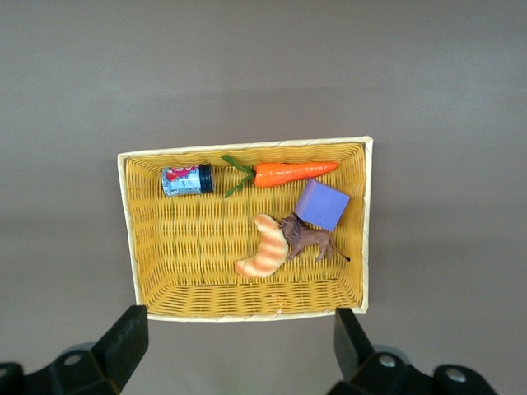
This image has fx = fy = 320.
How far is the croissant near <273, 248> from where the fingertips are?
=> The fingertips are 37.6cm from the croissant near <273, 248>.
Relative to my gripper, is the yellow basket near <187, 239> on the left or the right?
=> My answer: left.
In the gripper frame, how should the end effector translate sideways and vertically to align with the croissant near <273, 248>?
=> Shift 2.8cm to the right and 6.8cm down.
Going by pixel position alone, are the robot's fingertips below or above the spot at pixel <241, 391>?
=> The robot's fingertips appear above the spot at pixel <241, 391> in the picture.
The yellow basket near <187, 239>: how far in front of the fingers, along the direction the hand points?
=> Something like 40.2cm.
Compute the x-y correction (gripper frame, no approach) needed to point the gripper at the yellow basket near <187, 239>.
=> Move 12.5cm to the left and 5.9cm down.
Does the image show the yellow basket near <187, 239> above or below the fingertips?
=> In the image, the yellow basket near <187, 239> is above the fingertips.
